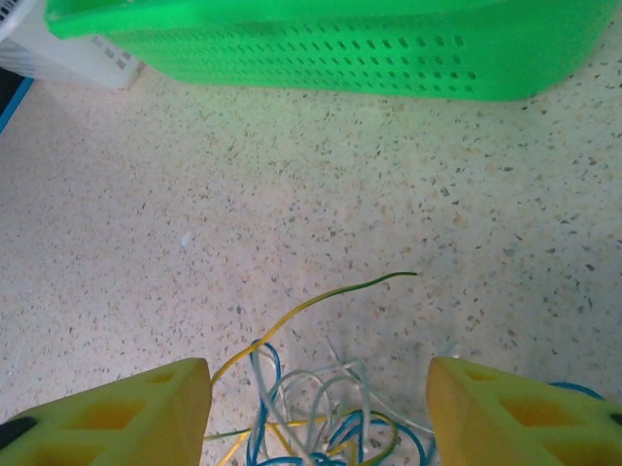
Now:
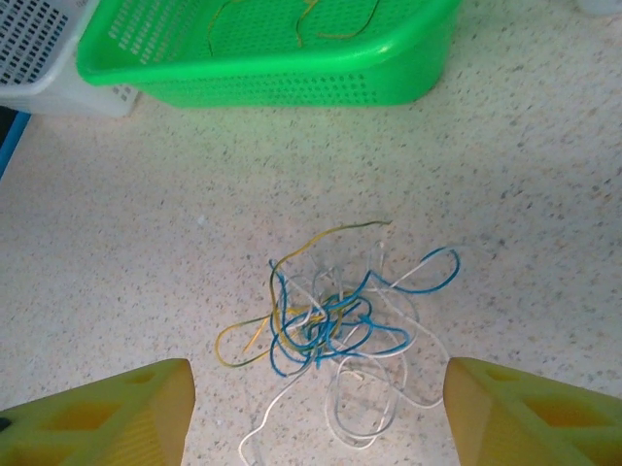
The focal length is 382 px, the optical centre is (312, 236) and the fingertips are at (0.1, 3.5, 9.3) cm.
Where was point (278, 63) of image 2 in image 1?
[306, 4]
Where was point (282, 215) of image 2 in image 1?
[296, 253]
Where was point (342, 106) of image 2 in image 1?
[408, 95]
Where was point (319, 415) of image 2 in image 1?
out of view
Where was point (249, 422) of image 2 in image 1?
out of view
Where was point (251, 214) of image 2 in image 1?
[252, 243]
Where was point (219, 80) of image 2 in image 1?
[221, 37]
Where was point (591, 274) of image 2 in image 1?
out of view
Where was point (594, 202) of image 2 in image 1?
out of view
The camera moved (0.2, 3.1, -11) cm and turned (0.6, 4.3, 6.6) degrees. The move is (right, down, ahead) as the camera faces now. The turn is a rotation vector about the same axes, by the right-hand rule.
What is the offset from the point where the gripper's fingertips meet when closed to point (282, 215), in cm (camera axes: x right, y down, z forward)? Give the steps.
In image 1: (296, 253)
Lens distortion: small
With the camera's turn undone = (296, 253) rotated by (-0.6, -4.3, -6.6) degrees = (269, 261)
Disparity in y = 261 - 215 = 46 px
Pixels from centre = 261 - 236 = 25 px
Depth = (focal length * move down - pixels from centre * move ahead) / disparity = (382 * 3.1 - 25 * (-11)) / 46 = (1184.2 - (-275)) / 46 = 1459.2 / 46 = 31.7 cm
Right of the camera = (x - centre x) * depth / focal length = (282 - 312) * 31.7 / 382 = -2.5 cm
Down from the camera = (y - centre y) * depth / focal length = (215 - 236) * 31.7 / 382 = -1.7 cm
From the fingertips = (right, down, depth) - fingertips = (-2.5, -1.7, 31.7) - (0.1, 3.5, 9.3) = (-2.6, -5.2, 22.4) cm
Between the fingers? no
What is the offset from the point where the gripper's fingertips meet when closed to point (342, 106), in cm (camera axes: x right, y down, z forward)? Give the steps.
In image 1: (408, 95)
Lens distortion: small
With the camera's turn undone = (408, 95) rotated by (-0.6, -4.3, -6.6) degrees = (362, 93)
Disparity in x = 362 - 342 = 20 px
Pixels from centre = 362 - 312 = 50 px
Depth = (focal length * move right - pixels from centre * move ahead) / disparity = (382 * 0.2 - 50 * (-11)) / 20 = (76.4 - (-550)) / 20 = 626.4 / 20 = 31.3 cm
Right of the camera ~ 2.5 cm
Down from the camera ~ -10.8 cm
From the fingertips = (right, down, depth) - fingertips = (2.5, -10.8, 31.3) - (0.1, 3.5, 9.3) = (2.4, -14.3, 22.0) cm
Between the fingers? no
